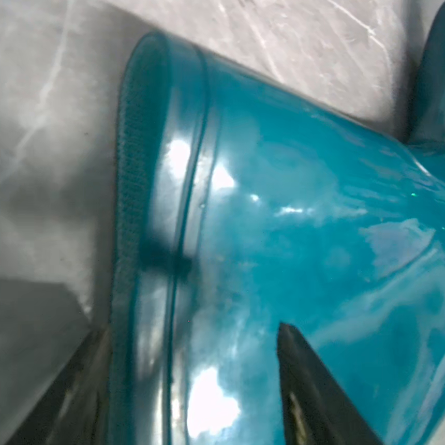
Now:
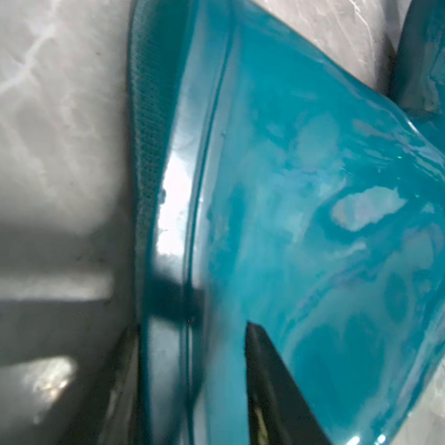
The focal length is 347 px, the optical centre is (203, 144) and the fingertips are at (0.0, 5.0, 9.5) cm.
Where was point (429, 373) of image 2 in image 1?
[441, 412]
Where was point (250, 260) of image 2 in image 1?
[237, 319]
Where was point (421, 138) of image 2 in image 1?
[433, 179]
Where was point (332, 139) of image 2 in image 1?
[329, 191]
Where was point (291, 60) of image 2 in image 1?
[279, 122]
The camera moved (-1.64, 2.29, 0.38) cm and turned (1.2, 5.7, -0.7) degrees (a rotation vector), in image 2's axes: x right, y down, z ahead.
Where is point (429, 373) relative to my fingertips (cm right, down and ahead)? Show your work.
Match in image 1: (441, 412)
Lens distortion: small, but non-square pixels can throw off triangulation
Depth by eye ≈ 17.5 cm
Right of the camera ≈ 11.5 cm
Down from the camera ≈ 10.9 cm
Offset = (right, down, depth) − fingertips = (11.5, 10.9, 17.5) − (0.0, 5.0, 9.5) = (11.5, 5.9, 8.0) cm
Between the fingers? no
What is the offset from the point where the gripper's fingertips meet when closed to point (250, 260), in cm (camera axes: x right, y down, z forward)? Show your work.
Match in image 1: (237, 319)
Lens distortion: small
Without the rotation = (237, 319) rotated by (-1.2, -5.7, 0.7) degrees = (200, 328)
Parallax in y = 328 − 260 = 68 px
Pixels from centre = 328 − 144 = 184 px
Depth = (focal length × move down − pixels from centre × move ahead) ÷ parallax = (347 × 2.29 − 184 × 0.38) ÷ 68 = (794.63 − 69.92) ÷ 68 = 724.71 ÷ 68 = 10.7 cm
Right of the camera ≈ 1.4 cm
Down from the camera ≈ 3.4 cm
Offset = (right, down, depth) − fingertips = (1.4, 3.4, 10.7) − (0.0, 5.0, 9.5) = (1.4, -1.6, 1.2) cm
Between the fingers? no
